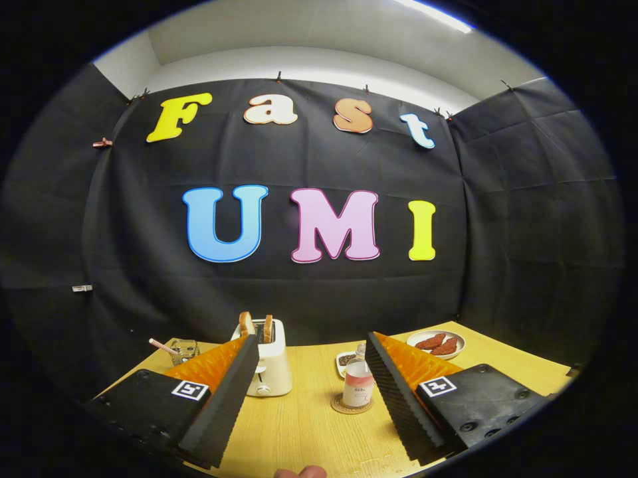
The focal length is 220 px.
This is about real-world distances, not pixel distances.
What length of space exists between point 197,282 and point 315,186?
588 millimetres

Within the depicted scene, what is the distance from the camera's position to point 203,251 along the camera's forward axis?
679 millimetres

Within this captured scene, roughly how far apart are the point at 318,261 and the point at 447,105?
1.744 m

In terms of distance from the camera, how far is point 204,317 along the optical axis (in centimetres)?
65.5

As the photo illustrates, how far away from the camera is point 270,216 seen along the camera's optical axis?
0.748 meters

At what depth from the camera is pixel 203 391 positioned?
0.058m

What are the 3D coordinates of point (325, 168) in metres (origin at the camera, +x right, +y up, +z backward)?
(0.026, 0.319, -0.822)

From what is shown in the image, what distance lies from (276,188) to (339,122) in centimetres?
49.9

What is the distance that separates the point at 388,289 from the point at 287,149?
2.516 ft

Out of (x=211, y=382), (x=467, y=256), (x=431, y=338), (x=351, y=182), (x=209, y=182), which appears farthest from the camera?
(x=467, y=256)

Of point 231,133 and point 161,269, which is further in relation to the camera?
point 231,133

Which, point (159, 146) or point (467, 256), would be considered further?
point (467, 256)

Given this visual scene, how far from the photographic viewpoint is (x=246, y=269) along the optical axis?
711 millimetres

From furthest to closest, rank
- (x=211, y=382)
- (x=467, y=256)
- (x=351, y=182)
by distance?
(x=467, y=256)
(x=351, y=182)
(x=211, y=382)

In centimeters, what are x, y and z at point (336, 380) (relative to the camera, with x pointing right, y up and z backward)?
(4.6, -39.6, -42.7)

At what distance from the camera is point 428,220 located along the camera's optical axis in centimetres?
92.9

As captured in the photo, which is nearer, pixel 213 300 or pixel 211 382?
pixel 211 382

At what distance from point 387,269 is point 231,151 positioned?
2.692 feet

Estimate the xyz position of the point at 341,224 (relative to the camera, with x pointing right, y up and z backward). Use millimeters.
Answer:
(83, 61, -803)

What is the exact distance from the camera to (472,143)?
0.972 m

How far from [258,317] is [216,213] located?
17.61 inches

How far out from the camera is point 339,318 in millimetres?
770

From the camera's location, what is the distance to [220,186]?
718 mm
